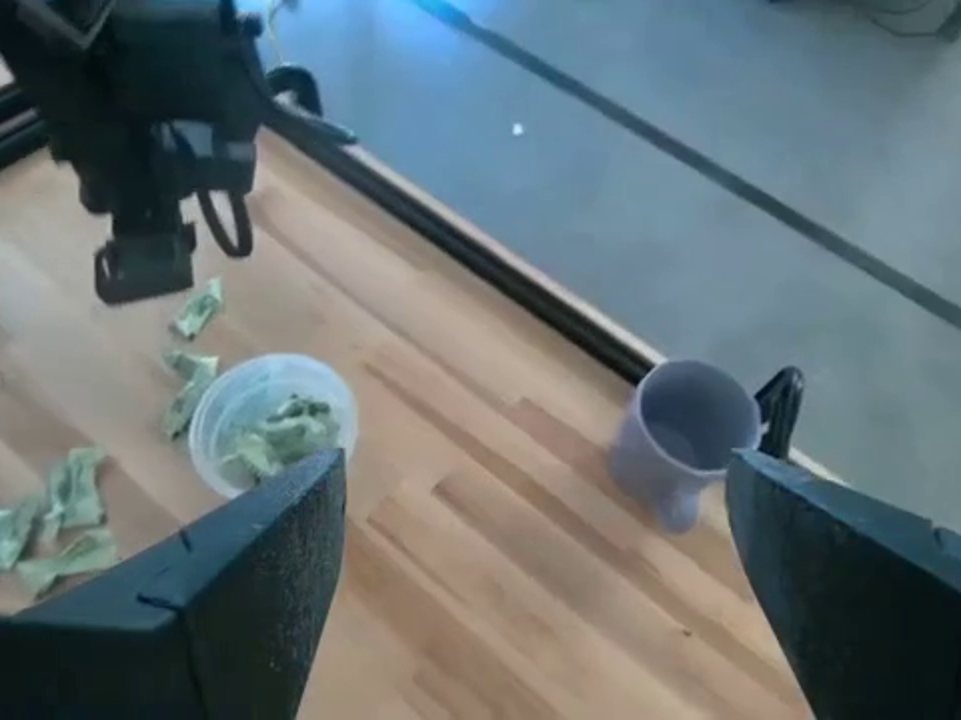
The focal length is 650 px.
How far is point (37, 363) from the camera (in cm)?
51.9
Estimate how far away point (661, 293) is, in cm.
167.6
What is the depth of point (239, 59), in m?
0.349
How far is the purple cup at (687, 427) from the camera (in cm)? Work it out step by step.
True span ≈ 11.4 cm
Endpoints: (632, 497), (728, 377)
Span in the image = √((728 − 632)² + (497 − 377)²) = 154 px
Distance = focal length × true span ÷ span in the image = 650 × 11.4 ÷ 154 = 48.1 cm
